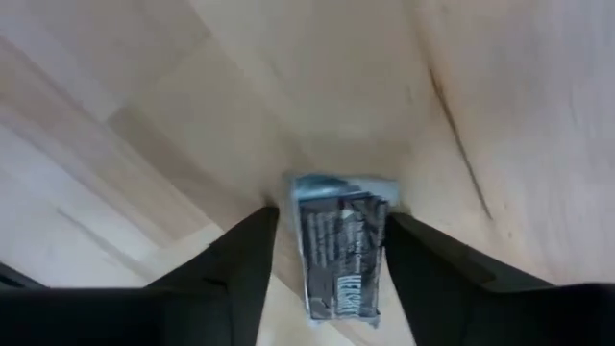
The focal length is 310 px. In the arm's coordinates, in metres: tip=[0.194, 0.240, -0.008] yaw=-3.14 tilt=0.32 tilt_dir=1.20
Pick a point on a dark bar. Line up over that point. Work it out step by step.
Dark bar: at (338, 246)
Spot straight below the gripper: (335, 224)
Offset right in the image ≈ 0.001 m
Offset up in the image ≈ -0.002 m
Image right, in the arm's axes = (cos(yaw), sin(yaw)) = (cos(-3.14), sin(-3.14)) = (-1.000, -0.002)
Image up, in the arm's axes = (-sin(yaw), cos(yaw)) = (0.002, -1.000)
Move = offset right * image right + offset up * image up = 0.001 * (-1.000, -0.002) + (-0.002) * (0.002, -1.000) = (-0.001, 0.002) m
Target = tip + move = (0.194, 0.240) + (-0.001, 0.002) = (0.193, 0.242) m
Length of the move = sqrt((-0.001)^2 + 0.002^2) = 0.002 m
Lined up before the move (within 0.02 m)? 0.002 < 0.02, so yes
